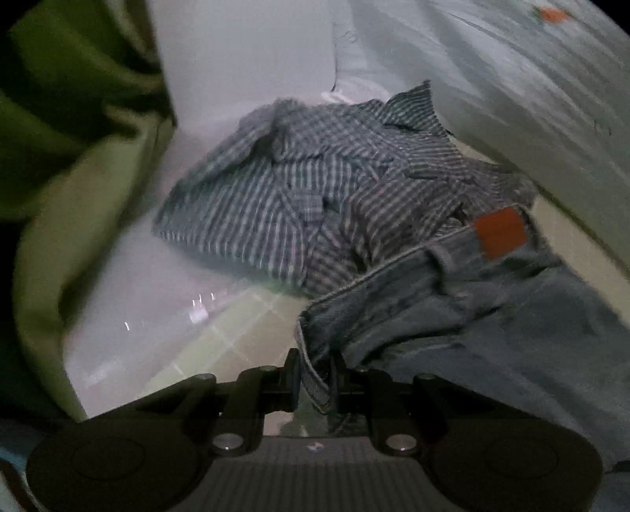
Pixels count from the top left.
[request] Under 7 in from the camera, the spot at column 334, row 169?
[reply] no
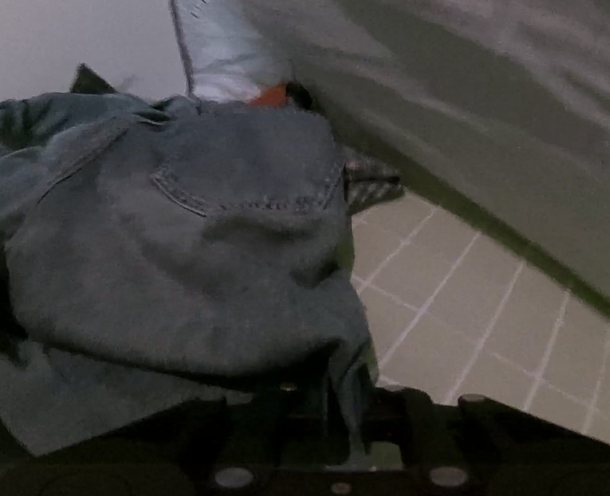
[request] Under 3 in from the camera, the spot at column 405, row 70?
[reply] no
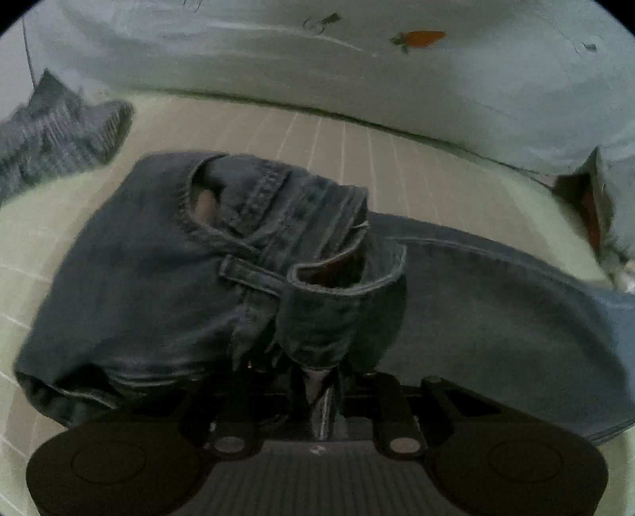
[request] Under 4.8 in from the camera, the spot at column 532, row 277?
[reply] no
